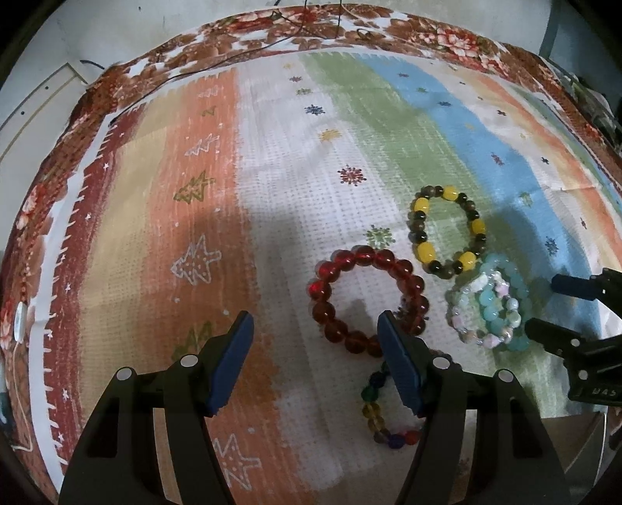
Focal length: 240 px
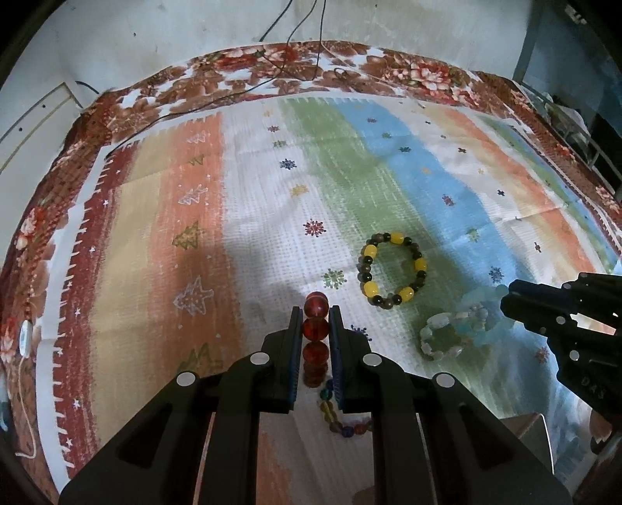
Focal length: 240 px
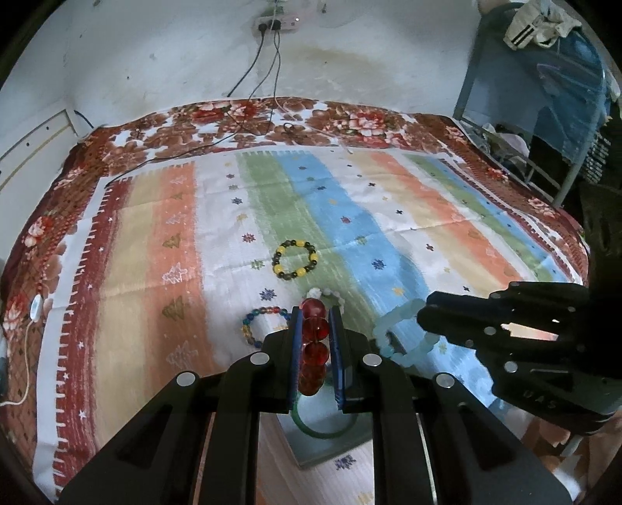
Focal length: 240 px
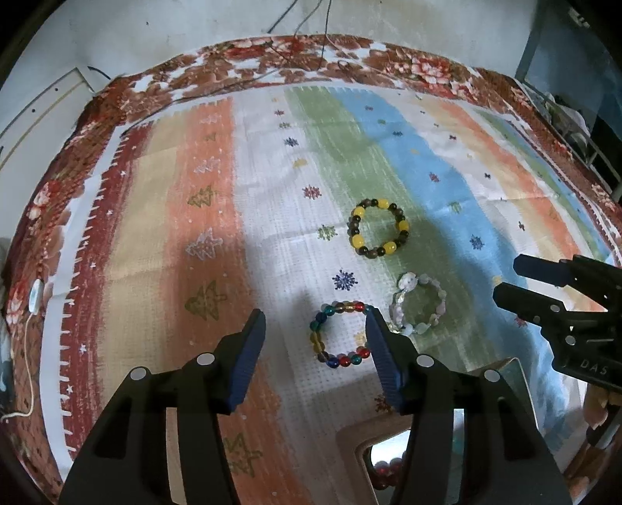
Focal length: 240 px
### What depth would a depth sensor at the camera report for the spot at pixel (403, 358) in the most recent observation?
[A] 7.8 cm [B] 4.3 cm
[A] 7.8 cm

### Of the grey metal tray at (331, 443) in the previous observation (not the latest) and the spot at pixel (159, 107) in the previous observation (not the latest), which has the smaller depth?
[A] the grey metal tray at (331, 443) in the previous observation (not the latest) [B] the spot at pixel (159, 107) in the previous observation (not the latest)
[A] the grey metal tray at (331, 443) in the previous observation (not the latest)

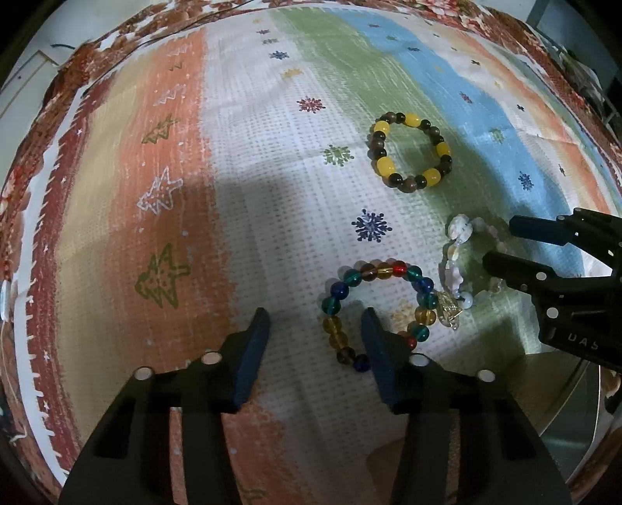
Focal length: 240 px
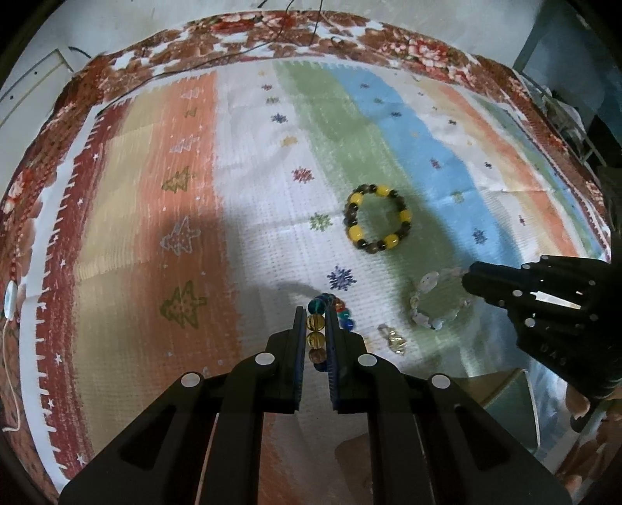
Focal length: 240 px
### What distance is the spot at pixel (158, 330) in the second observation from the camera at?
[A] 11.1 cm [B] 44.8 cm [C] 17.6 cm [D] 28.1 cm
[C] 17.6 cm

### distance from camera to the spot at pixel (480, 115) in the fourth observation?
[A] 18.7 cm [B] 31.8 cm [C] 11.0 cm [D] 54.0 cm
[D] 54.0 cm

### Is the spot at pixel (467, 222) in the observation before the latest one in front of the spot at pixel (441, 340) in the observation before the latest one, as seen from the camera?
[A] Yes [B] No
[B] No

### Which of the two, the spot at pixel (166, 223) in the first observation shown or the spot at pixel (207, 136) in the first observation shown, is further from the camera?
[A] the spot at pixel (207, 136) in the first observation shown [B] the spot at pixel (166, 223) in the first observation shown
[A] the spot at pixel (207, 136) in the first observation shown

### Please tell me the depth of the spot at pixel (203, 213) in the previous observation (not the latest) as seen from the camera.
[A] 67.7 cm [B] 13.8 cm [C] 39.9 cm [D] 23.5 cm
[B] 13.8 cm

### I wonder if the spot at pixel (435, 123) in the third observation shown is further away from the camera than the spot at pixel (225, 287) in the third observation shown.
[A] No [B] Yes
[B] Yes

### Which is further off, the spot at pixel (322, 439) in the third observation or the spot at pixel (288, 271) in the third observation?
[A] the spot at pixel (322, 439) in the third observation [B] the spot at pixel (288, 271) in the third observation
[B] the spot at pixel (288, 271) in the third observation

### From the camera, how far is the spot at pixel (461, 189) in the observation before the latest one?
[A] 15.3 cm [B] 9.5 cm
[A] 15.3 cm

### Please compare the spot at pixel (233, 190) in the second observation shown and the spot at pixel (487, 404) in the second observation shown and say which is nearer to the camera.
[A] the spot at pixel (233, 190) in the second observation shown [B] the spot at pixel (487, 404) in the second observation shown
[B] the spot at pixel (487, 404) in the second observation shown

